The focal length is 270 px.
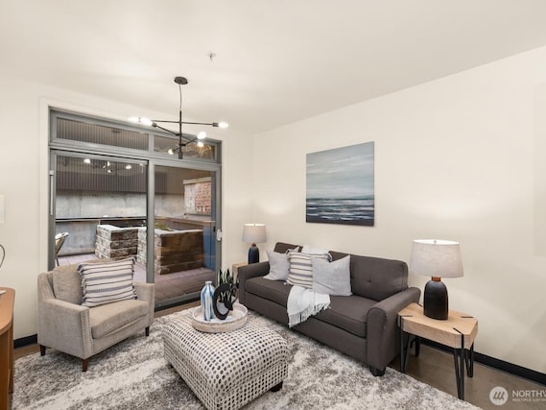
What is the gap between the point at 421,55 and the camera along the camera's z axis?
235 cm

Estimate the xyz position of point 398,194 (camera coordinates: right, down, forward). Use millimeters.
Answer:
(1429, -119, 3069)

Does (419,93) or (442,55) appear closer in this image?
(442,55)

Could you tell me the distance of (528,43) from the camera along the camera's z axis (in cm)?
218

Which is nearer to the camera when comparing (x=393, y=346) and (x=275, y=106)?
(x=393, y=346)

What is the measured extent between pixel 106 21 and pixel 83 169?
2005 mm

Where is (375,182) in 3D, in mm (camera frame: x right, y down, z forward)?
(1241, -266, 3261)

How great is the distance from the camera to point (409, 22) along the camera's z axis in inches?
76.1

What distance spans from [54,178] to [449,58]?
13.8 ft

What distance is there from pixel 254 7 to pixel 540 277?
119 inches

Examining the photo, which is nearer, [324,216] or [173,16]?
[173,16]

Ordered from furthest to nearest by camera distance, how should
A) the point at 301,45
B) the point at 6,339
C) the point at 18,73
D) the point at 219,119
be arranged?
the point at 219,119 > the point at 18,73 > the point at 301,45 > the point at 6,339

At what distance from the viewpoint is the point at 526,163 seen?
7.49ft

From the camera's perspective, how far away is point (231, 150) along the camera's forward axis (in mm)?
4590

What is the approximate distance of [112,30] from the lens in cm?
201

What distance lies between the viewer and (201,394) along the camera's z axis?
72.9 inches

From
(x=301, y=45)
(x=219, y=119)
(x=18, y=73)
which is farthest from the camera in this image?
(x=219, y=119)

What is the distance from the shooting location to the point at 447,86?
8.86ft

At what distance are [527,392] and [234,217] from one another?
3.87 m

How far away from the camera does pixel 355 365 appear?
2.42m

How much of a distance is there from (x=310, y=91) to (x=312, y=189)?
4.47 feet

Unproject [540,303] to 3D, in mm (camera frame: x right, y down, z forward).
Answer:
(2185, 808, 2209)

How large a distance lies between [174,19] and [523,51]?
2.84 metres
